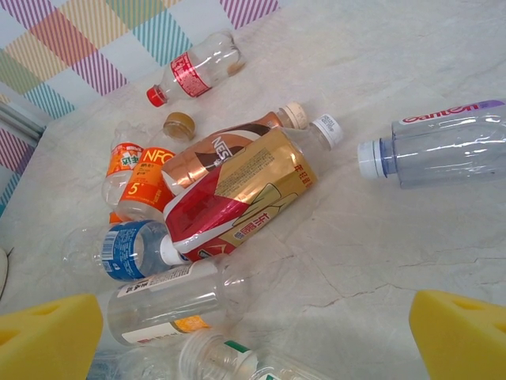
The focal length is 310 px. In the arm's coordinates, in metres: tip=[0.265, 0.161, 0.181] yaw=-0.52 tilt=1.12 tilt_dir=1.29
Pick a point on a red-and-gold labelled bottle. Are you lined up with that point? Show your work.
Red-and-gold labelled bottle: pixel (238, 194)
Going straight down, the gripper lands at: (364, 363)
Offset right in the picture ≈ -0.068 m
Offset up in the picture ≈ 0.127 m
Picture right, in the arm's axes = (cos(yaw), sin(yaw)) = (cos(-0.52), sin(-0.52)) = (0.868, -0.497)
Picture up, in the arm's axes = (-sin(yaw), cos(yaw)) = (0.497, 0.868)
Move = offset right * picture right + offset up * picture up = -0.068 * (0.868, -0.497) + 0.127 * (0.497, 0.868) = (0.004, 0.144) m
Goal = tip + move = (0.265, 0.161) + (0.004, 0.144) = (0.269, 0.305) m
Length of the move = sqrt(0.004^2 + 0.144^2) = 0.144 m
Lined up (within 0.02 m)? 0.144 >= 0.02, so no
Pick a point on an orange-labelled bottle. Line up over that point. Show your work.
Orange-labelled bottle: pixel (138, 169)
Going straight down, the gripper lands at: (364, 363)
Offset right in the picture ≈ -0.200 m
Offset up in the picture ≈ 0.203 m
Picture right, in the arm's axes = (cos(yaw), sin(yaw)) = (cos(-0.52), sin(-0.52)) = (0.868, -0.497)
Picture up, in the arm's axes = (-sin(yaw), cos(yaw)) = (0.497, 0.868)
Move = offset right * picture right + offset up * picture up = -0.200 * (0.868, -0.497) + 0.203 * (0.497, 0.868) = (-0.073, 0.276) m
Goal = tip + move = (0.265, 0.161) + (-0.073, 0.276) = (0.192, 0.437) m
Length of the move = sqrt((-0.073)^2 + 0.276^2) = 0.285 m
Lined up before the move (within 0.02 m)? 0.285 >= 0.02, so no
